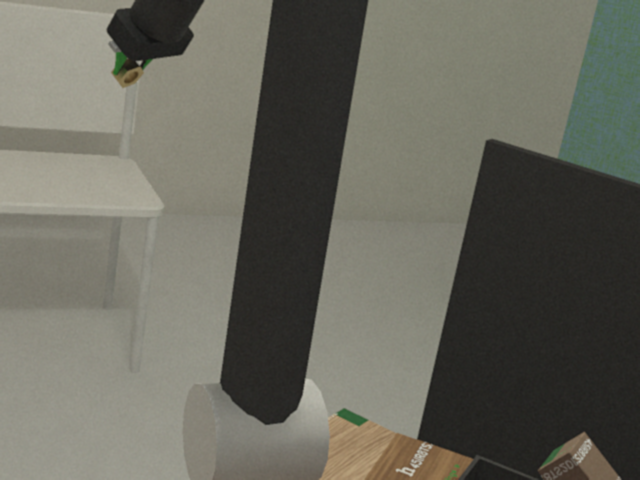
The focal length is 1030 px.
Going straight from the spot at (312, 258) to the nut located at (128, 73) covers 1.8 ft.
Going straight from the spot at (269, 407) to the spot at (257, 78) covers 10.1 ft.
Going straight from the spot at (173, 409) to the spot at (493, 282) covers 4.4 ft.
